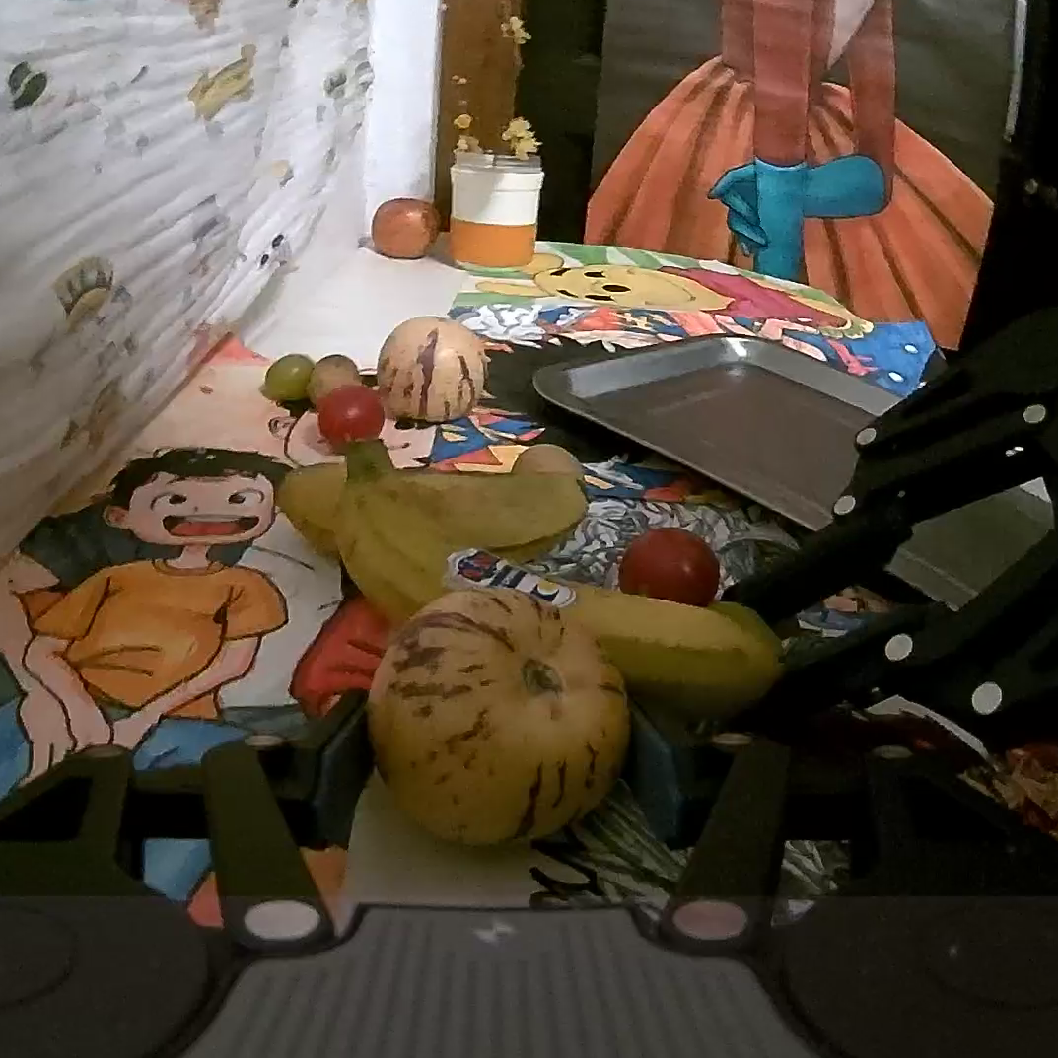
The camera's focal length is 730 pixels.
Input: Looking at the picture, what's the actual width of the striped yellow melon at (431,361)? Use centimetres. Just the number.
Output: 5
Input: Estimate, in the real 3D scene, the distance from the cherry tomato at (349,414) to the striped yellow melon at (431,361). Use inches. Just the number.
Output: 2
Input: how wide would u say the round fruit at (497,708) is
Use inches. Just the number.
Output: 2
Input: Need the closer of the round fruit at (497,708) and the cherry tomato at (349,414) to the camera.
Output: round fruit
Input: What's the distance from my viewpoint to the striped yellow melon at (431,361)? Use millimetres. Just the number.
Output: 319
